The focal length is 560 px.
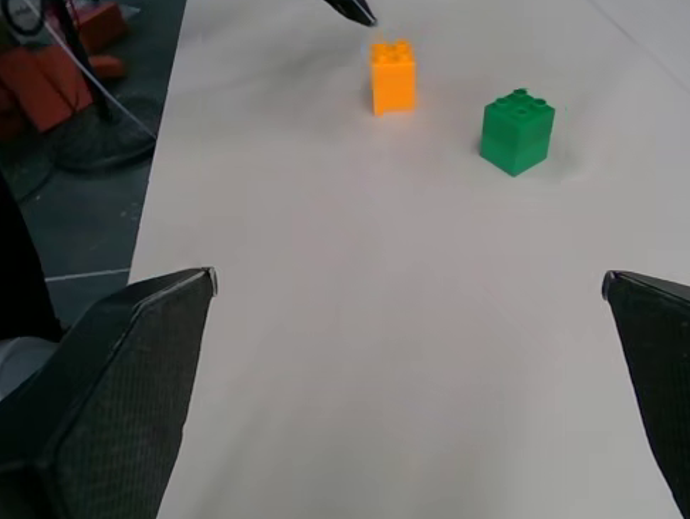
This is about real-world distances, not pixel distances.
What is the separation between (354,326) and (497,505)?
0.11 meters

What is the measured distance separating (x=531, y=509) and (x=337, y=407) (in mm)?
89

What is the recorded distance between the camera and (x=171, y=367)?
8.3 centimetres

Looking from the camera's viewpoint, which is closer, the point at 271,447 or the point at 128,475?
the point at 128,475

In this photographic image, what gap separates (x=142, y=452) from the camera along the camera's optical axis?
0.07 metres

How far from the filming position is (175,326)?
85 millimetres

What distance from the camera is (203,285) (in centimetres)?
10.0

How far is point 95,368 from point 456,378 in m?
0.20

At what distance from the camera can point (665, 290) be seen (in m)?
0.08

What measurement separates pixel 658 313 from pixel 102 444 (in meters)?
0.08

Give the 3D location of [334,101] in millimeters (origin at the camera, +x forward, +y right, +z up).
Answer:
(432, -8, 122)

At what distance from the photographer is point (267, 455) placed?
23.3 cm

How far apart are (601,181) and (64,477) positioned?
0.35 metres

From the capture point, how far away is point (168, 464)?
0.08m

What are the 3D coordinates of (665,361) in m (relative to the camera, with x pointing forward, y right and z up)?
(0.079, 0.046, -0.015)

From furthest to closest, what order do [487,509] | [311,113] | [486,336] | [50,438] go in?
1. [311,113]
2. [486,336]
3. [487,509]
4. [50,438]

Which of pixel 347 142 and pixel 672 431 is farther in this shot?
pixel 347 142

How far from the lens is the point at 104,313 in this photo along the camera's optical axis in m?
0.07

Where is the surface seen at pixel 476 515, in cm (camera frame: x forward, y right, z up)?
(20.3, 4.8, -9.3)

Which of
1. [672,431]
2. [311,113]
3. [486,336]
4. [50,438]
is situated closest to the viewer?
[50,438]

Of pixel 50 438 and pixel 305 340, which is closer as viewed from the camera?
pixel 50 438

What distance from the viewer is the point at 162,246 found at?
0.34 metres

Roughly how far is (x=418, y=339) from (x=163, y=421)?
19.8cm
